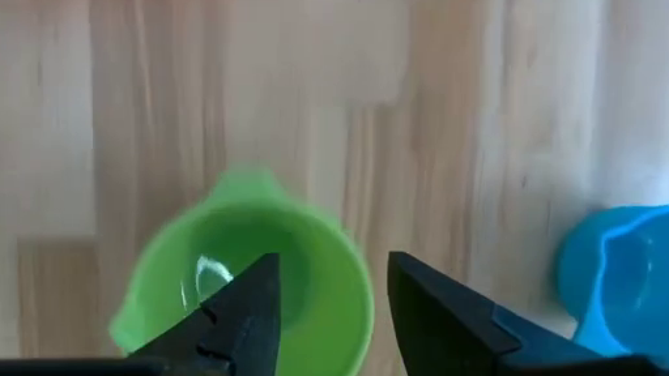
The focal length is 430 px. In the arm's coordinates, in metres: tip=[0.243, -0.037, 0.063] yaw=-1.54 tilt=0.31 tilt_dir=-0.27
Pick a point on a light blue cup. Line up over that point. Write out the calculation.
Light blue cup: at (633, 268)
Spot straight below the gripper: (321, 246)
Offset right in the picture ≈ 0.146 m
Offset up in the picture ≈ -0.019 m
Picture right, in the arm's axes = (cos(yaw), sin(yaw)) = (cos(-1.54), sin(-1.54)) = (0.031, -1.000)
Picture up, in the arm's axes = (-sin(yaw), cos(yaw)) = (1.000, 0.031)
Move = offset right × picture right + offset up × picture up = 0.146 × (0.031, -1.000) + (-0.019) × (1.000, 0.031) = (-0.014, -0.147) m
New position = tip + move = (0.243, -0.037) + (-0.014, -0.147) = (0.229, -0.184) m
Length of the move = √((-0.014)² + (-0.147)²) = 0.148 m
Lined up before moving (within 0.02 m)? 0.148 ≥ 0.02, so no
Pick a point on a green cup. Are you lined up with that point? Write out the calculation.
Green cup: at (315, 291)
Spot straight below the gripper: (321, 246)
Offset right in the picture ≈ 0.000 m
Offset up in the picture ≈ -0.023 m
Picture right, in the arm's axes = (cos(yaw), sin(yaw)) = (cos(-1.54), sin(-1.54)) = (0.031, -1.000)
Picture up, in the arm's axes = (-sin(yaw), cos(yaw)) = (1.000, 0.031)
Move = offset right × picture right + offset up × picture up = 0.000 × (0.031, -1.000) + (-0.023) × (1.000, 0.031) = (-0.023, -0.001) m
New position = tip + move = (0.243, -0.037) + (-0.023, -0.001) = (0.220, -0.038) m
Length of the move = √((-0.023)² + (-0.001)²) = 0.023 m
Lined up (within 0.02 m)? 0.023 ≥ 0.02, so no
